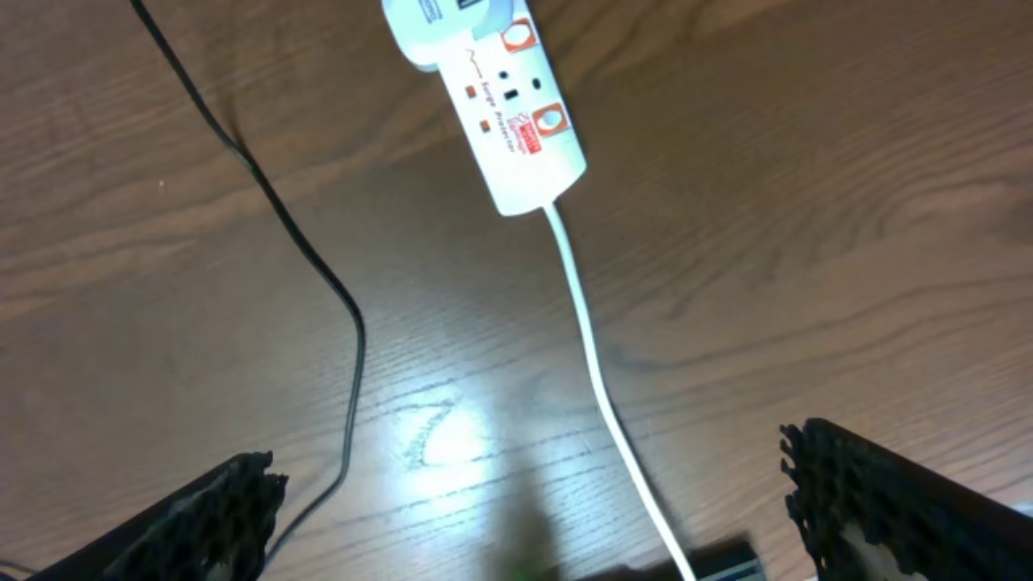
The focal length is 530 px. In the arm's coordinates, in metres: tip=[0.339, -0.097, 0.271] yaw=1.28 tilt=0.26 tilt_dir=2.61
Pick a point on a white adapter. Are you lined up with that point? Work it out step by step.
White adapter: pixel (472, 39)
Going straight down, the gripper lands at: (489, 266)
Offset right in the picture ≈ -0.010 m
Offset up in the picture ≈ 0.137 m
Picture right, in the arm's axes = (cos(yaw), sin(yaw)) = (cos(1.28), sin(1.28)) = (0.287, 0.958)
Picture up, in the arm's axes = (-sin(yaw), cos(yaw)) = (-0.958, 0.287)
Move = offset right × picture right + offset up × picture up = -0.010 × (0.287, 0.958) + 0.137 × (-0.958, 0.287) = (-0.134, 0.030) m
New position = tip + move = (0.339, -0.097) + (-0.134, 0.030) = (0.205, -0.067) m
Distance to move = √((-0.134)² + 0.030²) = 0.137 m
Lined up (within 0.02 m)? 0.137 ≥ 0.02, so no
